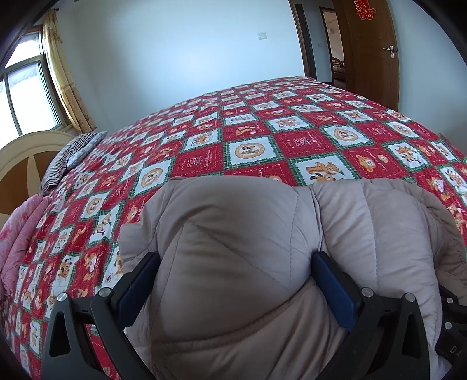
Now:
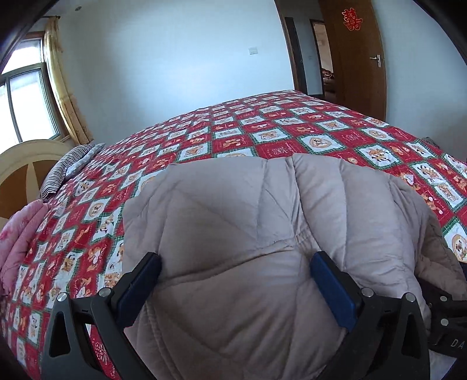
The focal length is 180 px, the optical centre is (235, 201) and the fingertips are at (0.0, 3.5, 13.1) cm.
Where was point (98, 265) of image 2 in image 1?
[94, 275]
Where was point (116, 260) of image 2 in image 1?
[113, 271]
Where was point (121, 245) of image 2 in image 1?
[119, 253]
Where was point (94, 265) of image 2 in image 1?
[91, 273]
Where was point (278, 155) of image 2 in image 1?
[300, 147]
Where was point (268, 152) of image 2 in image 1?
[289, 142]
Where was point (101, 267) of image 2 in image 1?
[97, 278]
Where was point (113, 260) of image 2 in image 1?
[110, 270]
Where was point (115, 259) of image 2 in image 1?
[113, 270]
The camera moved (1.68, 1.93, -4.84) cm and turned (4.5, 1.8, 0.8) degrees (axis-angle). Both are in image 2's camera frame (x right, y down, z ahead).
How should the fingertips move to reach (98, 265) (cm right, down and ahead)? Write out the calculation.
Same point in image 1: (94, 275)
Lens distortion: too large to triangulate
Depth ≈ 21.9 cm
Right of the camera ≈ -22.8 cm
Down from the camera ≈ 10.6 cm
From the fingertips = (right, down, depth) - fingertips = (-22.8, 10.6, 21.9) - (0.0, 3.5, 13.1) = (-22.8, 7.1, 8.8) cm
Between the fingers? no
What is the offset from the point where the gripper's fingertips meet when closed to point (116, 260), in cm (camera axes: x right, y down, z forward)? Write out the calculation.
Same point in image 1: (113, 271)
Lens distortion: too large to triangulate
Depth ≈ 22.0 cm
Right of the camera ≈ -18.3 cm
Down from the camera ≈ 9.1 cm
From the fingertips = (right, down, depth) - fingertips = (-18.3, 9.1, 22.0) - (0.0, 3.5, 13.1) = (-18.3, 5.6, 8.9) cm
Between the fingers? no
